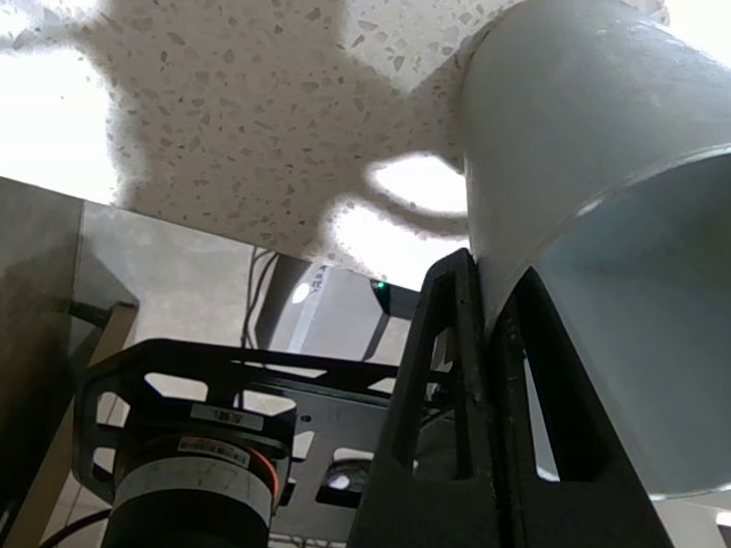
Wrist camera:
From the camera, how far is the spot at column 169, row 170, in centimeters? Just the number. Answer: 22.0
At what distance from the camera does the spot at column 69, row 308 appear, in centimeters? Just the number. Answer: 119.8
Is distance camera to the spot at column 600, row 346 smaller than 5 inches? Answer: No.
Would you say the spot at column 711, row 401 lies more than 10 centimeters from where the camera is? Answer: Yes.
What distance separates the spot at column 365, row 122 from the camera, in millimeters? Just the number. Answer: 210
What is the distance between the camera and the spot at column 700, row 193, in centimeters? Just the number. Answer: 16.7
